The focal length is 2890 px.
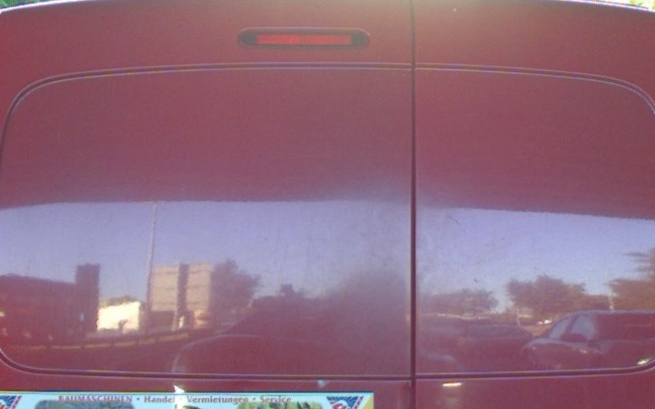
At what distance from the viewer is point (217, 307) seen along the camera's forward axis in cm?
507

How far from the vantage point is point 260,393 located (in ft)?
16.6

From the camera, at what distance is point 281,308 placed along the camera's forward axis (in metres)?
5.06

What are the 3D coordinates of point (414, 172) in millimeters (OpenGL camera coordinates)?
(156, 57, -5155)

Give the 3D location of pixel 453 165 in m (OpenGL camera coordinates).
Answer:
(0.22, 0.07, -5.11)

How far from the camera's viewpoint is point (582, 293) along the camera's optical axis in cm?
511

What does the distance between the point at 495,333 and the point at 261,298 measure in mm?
417

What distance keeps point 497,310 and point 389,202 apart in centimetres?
27

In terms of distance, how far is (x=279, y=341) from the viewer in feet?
16.7

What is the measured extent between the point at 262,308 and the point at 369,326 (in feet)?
0.63

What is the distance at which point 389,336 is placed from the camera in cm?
511

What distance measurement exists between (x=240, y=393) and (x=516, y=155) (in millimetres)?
642

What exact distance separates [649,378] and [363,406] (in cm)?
51

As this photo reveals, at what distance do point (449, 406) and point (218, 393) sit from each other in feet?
1.33

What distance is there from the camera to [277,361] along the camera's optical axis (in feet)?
16.7

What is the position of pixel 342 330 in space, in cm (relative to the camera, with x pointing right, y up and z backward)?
(3, -22, -505)

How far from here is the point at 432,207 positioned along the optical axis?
508cm

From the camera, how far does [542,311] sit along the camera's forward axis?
16.6ft
